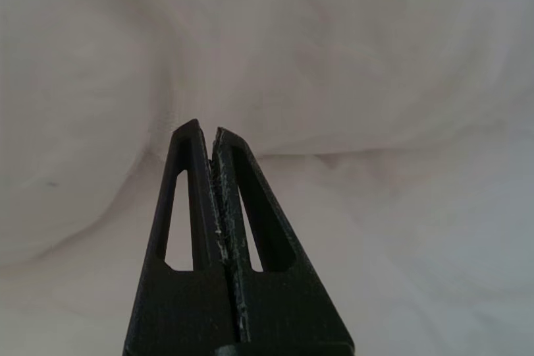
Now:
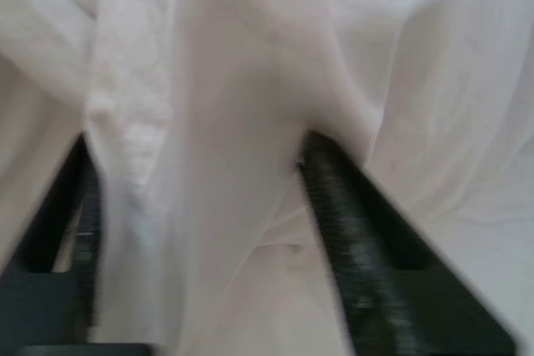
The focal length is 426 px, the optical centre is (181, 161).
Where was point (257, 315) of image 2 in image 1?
hidden
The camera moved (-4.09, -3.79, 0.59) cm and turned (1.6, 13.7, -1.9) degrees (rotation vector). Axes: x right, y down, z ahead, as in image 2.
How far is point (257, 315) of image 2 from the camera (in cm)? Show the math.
Same point in image 1: hidden, so can't triangulate
Estimated depth ≈ 20.4 cm
